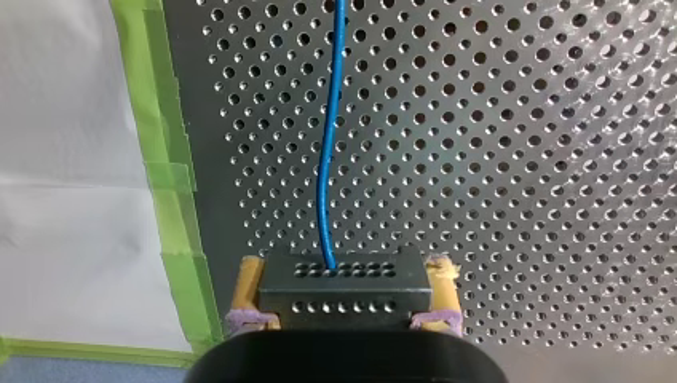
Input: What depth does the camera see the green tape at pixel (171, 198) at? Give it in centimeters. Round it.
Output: 40 centimeters
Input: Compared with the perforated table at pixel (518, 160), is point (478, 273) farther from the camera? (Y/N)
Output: Y
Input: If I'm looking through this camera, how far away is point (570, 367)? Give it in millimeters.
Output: 435 millimeters
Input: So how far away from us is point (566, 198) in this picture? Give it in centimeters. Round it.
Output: 36 centimeters
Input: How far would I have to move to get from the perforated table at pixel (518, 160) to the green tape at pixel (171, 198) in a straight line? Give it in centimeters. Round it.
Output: 28 centimeters
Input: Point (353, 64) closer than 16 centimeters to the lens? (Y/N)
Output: N
